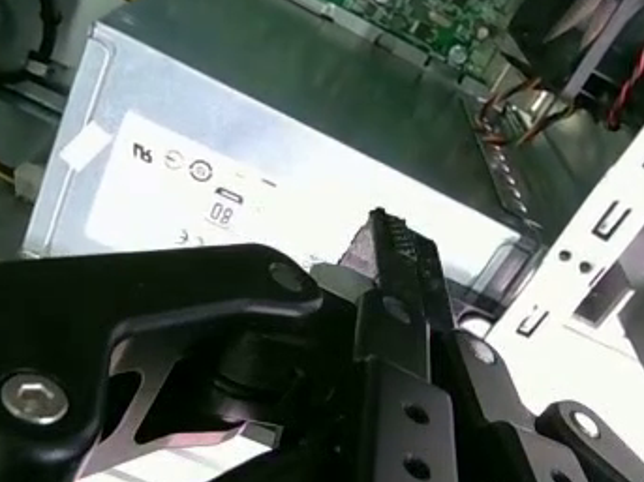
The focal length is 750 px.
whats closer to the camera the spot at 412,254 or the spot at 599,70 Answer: the spot at 412,254
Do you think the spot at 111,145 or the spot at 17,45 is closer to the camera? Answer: the spot at 111,145
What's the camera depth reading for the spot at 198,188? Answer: 21.9cm
